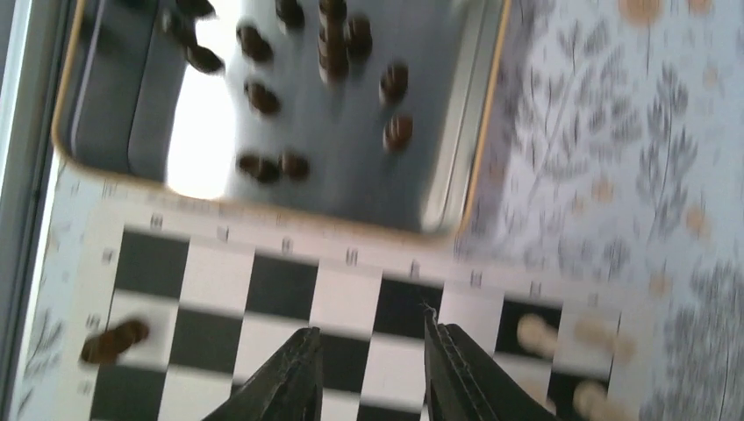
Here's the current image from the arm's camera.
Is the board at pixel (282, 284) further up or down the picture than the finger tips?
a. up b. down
a.
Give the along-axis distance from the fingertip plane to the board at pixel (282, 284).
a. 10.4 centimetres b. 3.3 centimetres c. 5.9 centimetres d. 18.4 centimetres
a.
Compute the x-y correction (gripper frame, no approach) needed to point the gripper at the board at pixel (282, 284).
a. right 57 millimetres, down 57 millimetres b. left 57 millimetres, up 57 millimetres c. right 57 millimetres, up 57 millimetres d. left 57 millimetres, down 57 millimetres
d.
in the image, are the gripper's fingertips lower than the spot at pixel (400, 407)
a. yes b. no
b.
